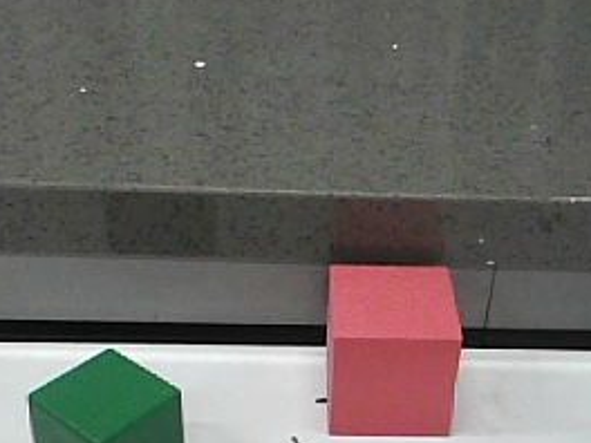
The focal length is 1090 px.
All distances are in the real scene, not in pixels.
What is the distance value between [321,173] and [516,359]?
5.72 inches

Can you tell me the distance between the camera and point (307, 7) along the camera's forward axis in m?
0.747

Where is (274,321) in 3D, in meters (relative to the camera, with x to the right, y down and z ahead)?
(-0.011, 0.053, 0.584)

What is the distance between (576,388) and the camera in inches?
22.03

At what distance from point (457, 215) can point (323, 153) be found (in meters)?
0.079

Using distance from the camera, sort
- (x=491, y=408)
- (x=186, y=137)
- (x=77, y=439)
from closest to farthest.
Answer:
(x=77, y=439) < (x=491, y=408) < (x=186, y=137)

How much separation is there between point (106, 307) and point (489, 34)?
0.310 metres

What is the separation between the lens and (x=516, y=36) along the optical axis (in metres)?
0.713

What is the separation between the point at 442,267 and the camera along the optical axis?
1.782 ft

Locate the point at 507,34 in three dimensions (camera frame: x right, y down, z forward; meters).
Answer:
(0.137, -0.120, 0.717)

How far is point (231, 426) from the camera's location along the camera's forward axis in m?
0.530

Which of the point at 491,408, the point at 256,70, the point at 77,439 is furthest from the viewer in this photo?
the point at 256,70

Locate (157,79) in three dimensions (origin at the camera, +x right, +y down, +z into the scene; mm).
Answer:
(-79, -82, 643)

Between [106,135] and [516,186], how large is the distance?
0.213m

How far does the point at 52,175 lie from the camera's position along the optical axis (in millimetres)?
543

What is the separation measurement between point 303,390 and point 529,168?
16.1 cm

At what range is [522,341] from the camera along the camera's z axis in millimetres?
588

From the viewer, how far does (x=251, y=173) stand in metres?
0.550

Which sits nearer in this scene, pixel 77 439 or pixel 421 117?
pixel 77 439

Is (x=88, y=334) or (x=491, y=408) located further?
(x=88, y=334)

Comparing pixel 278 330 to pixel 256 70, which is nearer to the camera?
pixel 278 330

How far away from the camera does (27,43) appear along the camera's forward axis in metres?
0.682

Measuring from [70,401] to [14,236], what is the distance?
0.118 meters
